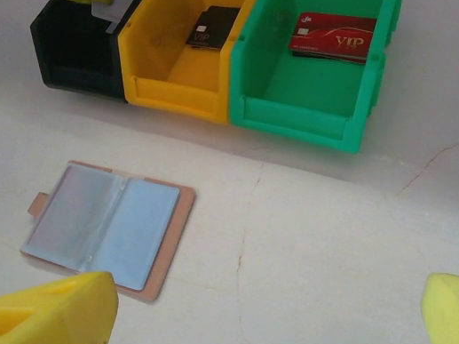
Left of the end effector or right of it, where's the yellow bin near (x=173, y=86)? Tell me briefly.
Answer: Should be left.
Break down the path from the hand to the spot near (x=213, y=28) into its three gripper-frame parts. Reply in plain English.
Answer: Looks like 2.6 inches to the left, 1.3 inches up and 14.5 inches forward.
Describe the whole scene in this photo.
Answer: Three open plastic bins, black, yellow and green, stand side by side on a pale surface, with cards in them. An open brown holder with clear plastic sleeves lies in front of them. Yellow gripper fingers show at the lower corners.
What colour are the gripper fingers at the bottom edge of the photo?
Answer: The gripper fingers are yellow.
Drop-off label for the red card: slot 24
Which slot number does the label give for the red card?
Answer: The label gives slot 24 for the red card.
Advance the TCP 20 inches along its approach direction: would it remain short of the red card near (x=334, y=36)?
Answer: no
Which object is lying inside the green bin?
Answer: A red VIP card
